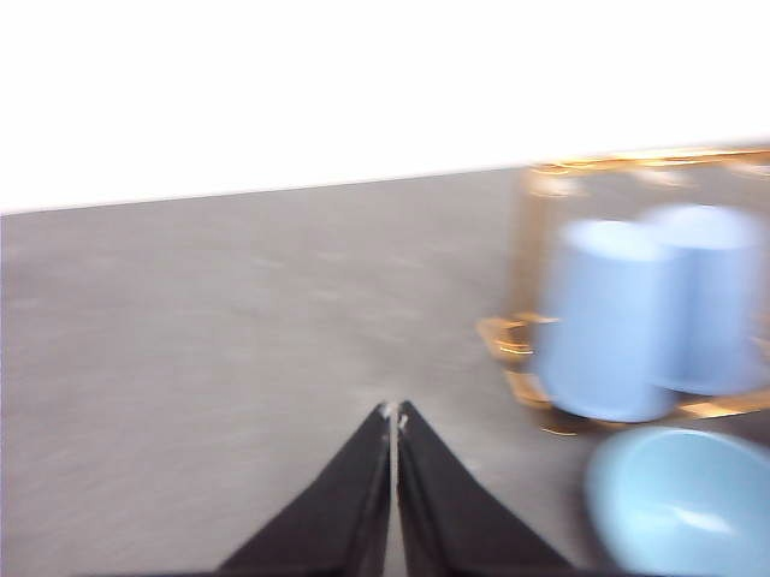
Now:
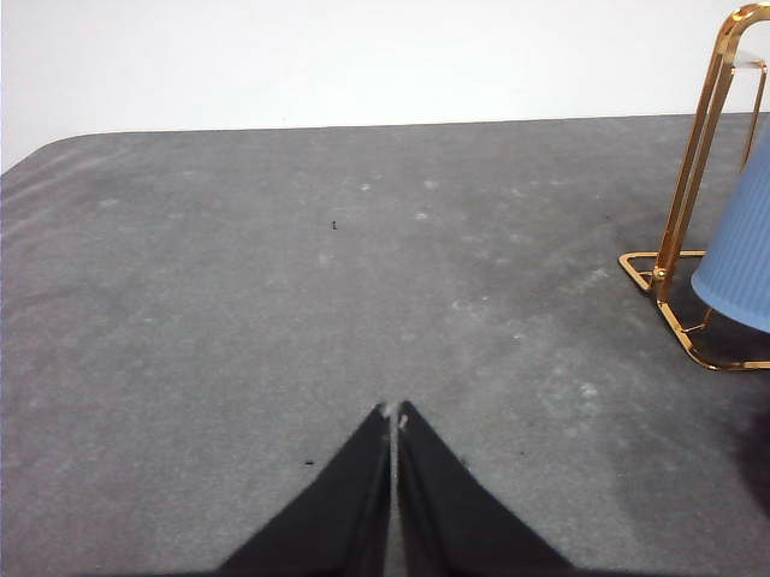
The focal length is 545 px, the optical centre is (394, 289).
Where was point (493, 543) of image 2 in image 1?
on the gripper
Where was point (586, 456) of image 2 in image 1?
hidden
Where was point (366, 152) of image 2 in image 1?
[273, 221]
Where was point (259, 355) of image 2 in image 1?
[189, 464]
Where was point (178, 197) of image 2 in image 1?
[95, 292]
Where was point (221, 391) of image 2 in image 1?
[159, 506]
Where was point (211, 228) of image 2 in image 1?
[131, 328]
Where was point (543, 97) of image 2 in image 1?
[430, 153]
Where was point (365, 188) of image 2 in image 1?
[274, 266]
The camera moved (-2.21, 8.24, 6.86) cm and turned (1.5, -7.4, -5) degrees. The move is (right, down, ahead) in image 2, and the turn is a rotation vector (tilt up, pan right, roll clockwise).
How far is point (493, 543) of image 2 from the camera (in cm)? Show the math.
Match in image 1: it moves with the camera, so can't triangulate
Depth: about 7.1 cm
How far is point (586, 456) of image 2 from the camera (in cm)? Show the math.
Match in image 1: hidden, so can't triangulate
Depth: about 26.1 cm
